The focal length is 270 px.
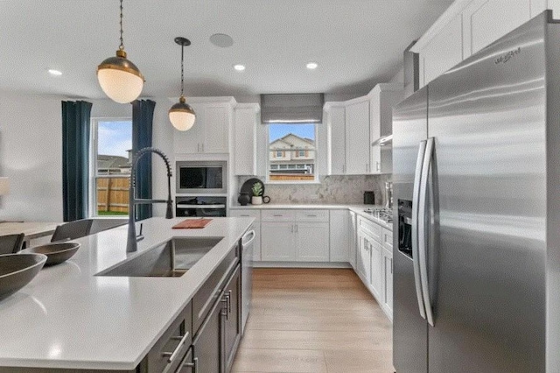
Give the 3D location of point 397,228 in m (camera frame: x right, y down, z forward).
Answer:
(0.72, 0.26, 1.68)

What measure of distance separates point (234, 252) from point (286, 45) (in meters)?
2.25

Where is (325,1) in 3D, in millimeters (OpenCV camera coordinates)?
(366, -1501, 2221)

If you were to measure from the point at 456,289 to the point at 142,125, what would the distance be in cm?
471

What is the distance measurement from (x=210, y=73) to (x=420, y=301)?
11.5ft

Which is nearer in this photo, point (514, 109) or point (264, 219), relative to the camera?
point (514, 109)

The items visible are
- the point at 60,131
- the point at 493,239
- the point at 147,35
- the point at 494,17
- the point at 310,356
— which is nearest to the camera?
the point at 493,239

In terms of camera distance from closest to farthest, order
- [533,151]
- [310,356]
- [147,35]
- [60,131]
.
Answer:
1. [533,151]
2. [310,356]
3. [147,35]
4. [60,131]

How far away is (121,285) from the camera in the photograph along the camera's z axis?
39.8 inches

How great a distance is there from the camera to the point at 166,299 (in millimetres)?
886

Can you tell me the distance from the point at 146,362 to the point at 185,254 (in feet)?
4.29

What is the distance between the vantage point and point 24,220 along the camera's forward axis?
4621mm

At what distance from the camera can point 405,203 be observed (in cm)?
155

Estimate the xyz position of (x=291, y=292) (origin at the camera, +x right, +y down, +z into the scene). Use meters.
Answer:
(0.14, 1.25, 3.25)

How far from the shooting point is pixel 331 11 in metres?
2.36

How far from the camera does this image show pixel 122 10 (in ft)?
7.61

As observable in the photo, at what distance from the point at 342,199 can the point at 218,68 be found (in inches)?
109

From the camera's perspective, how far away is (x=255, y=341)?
87.7 inches

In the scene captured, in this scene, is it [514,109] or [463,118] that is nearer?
[514,109]

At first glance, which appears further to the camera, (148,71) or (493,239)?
(148,71)

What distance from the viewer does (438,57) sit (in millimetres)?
1928

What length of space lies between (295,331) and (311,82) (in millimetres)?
3239

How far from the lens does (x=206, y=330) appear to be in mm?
1217
